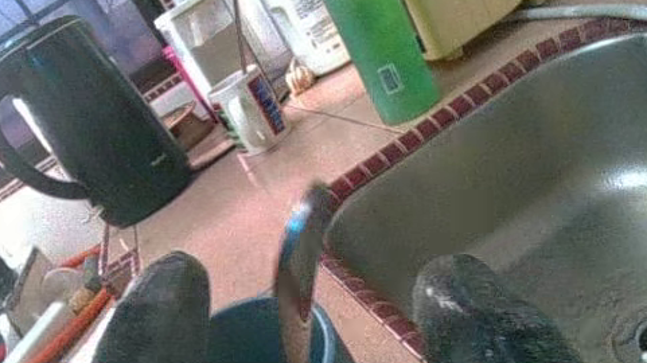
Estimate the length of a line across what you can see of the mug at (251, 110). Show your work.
Physical span ≈ 6.6 cm
Edge pixels: (229, 124), (274, 96)
Span in pixels = √((274 - 229)² + (124 - 96)²) = 53 px
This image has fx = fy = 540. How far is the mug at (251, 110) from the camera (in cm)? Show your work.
Depth = focal length · physical span / span in pixels = 540 · 6.6 / 53 = 67.2 cm
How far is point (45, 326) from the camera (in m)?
0.78
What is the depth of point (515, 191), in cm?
51.7
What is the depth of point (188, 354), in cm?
8.2
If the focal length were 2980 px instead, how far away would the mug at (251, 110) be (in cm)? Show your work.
Depth = focal length · physical span / span in pixels = 2980 · 6.6 / 53 = 371.1 cm
